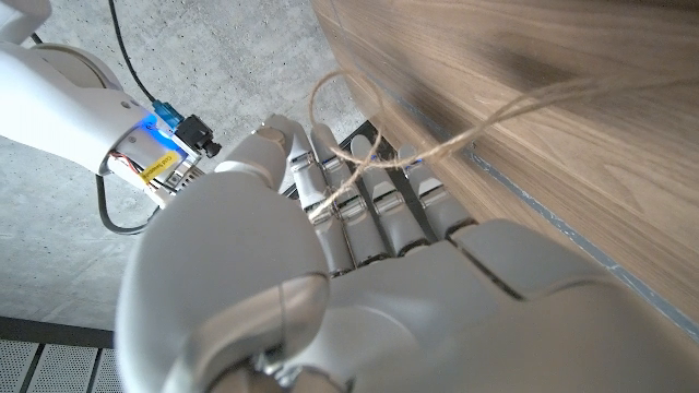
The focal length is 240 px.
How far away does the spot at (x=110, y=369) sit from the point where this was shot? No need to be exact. 1.15 m.
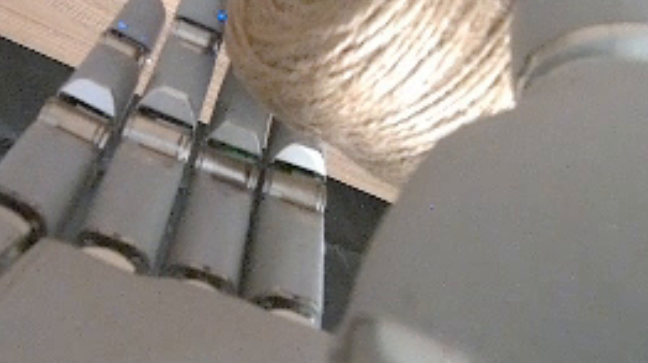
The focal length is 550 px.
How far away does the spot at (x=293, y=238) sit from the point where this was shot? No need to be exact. 0.12 m.
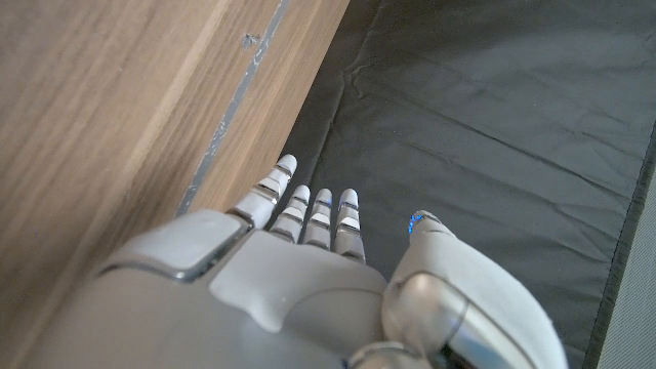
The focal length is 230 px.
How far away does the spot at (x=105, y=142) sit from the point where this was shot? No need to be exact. 0.13 m.
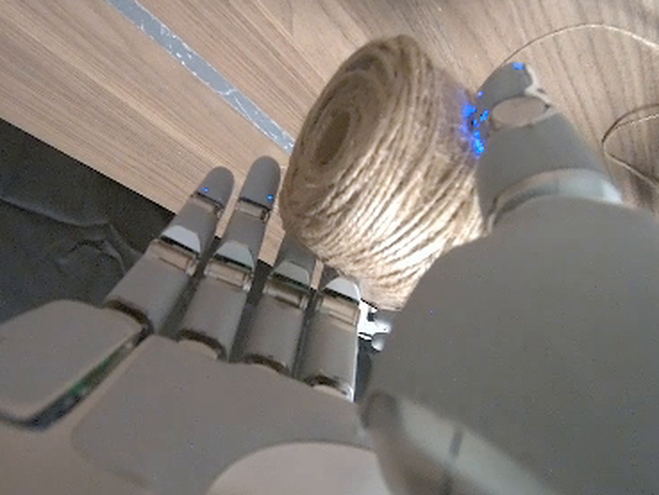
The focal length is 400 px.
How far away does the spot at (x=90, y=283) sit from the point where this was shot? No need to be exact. 0.44 m.
